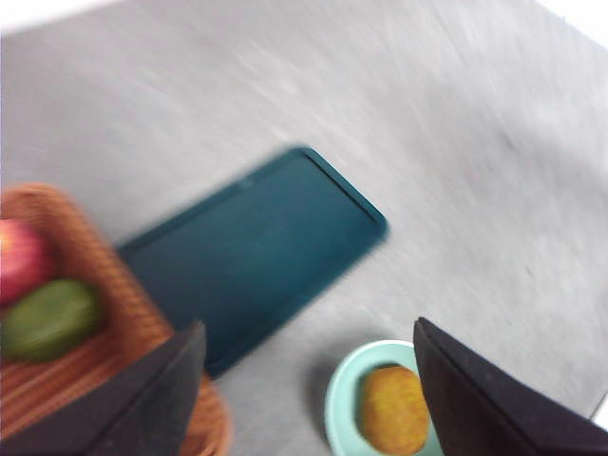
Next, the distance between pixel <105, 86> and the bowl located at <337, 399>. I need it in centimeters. ~45.7 centimeters
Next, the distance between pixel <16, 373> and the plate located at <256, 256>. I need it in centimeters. ~22.5 centimeters
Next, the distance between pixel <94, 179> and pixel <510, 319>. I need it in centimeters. ~46.8 centimeters
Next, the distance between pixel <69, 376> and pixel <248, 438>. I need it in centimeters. ~15.6 centimeters
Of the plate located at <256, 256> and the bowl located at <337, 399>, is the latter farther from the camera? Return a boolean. false
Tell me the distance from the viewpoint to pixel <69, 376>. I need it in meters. Close to 0.359 meters.
